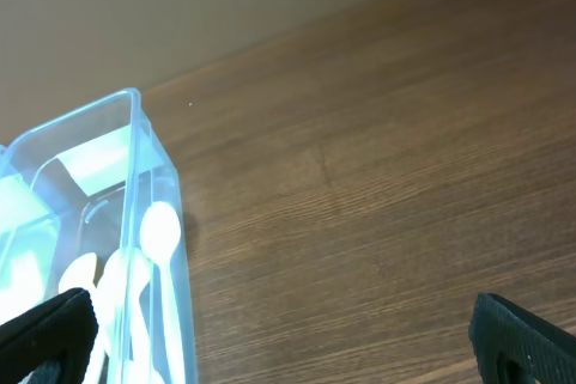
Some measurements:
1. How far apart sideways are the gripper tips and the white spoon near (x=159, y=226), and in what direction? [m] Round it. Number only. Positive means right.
-0.10
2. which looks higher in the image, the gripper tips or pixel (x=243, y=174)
pixel (x=243, y=174)
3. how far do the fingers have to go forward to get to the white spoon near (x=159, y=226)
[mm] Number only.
187
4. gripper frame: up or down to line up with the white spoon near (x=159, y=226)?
down
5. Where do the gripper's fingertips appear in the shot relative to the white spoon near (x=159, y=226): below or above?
below
